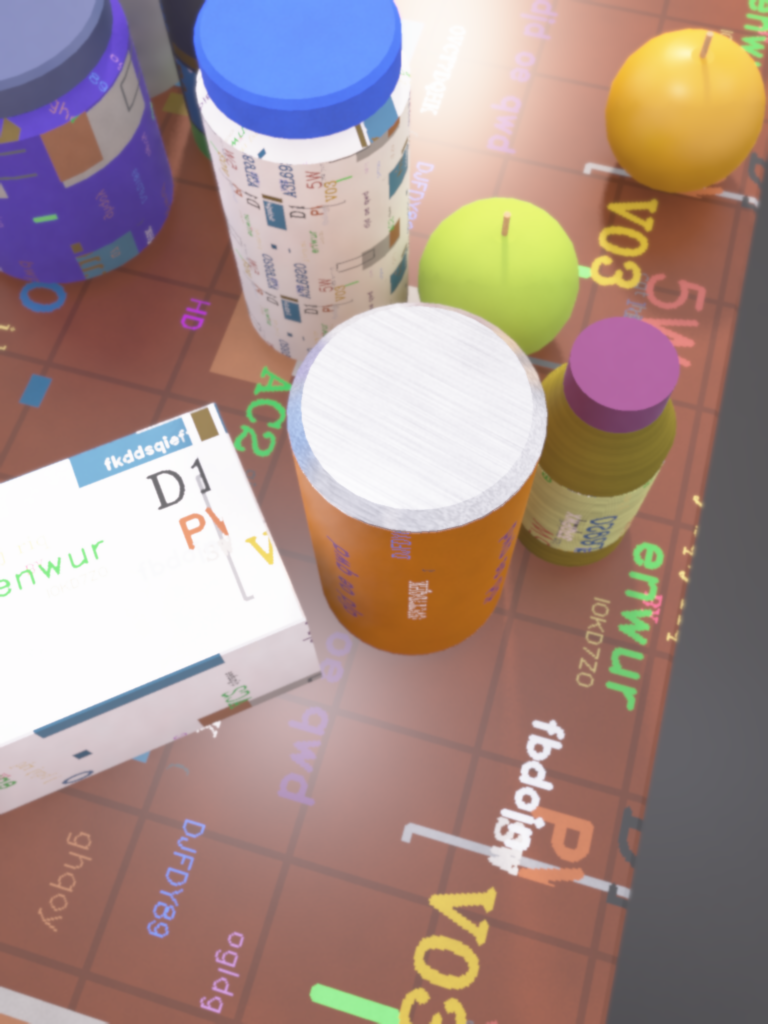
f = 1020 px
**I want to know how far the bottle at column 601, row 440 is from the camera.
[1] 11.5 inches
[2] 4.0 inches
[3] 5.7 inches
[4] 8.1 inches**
[1]

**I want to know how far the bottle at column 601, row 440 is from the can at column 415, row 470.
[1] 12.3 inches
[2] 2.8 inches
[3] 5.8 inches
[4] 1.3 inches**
[2]

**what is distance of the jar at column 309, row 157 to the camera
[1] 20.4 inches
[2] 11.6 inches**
[2]

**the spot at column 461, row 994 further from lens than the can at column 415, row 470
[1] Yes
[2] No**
[1]

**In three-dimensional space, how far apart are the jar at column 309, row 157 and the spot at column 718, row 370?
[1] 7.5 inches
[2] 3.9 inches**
[1]

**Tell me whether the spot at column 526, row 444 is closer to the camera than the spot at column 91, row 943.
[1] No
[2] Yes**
[2]

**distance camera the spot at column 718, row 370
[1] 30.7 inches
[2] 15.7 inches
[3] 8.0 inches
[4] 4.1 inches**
[2]

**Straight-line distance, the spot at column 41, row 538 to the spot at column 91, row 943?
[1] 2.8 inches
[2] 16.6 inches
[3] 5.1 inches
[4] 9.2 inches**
[3]

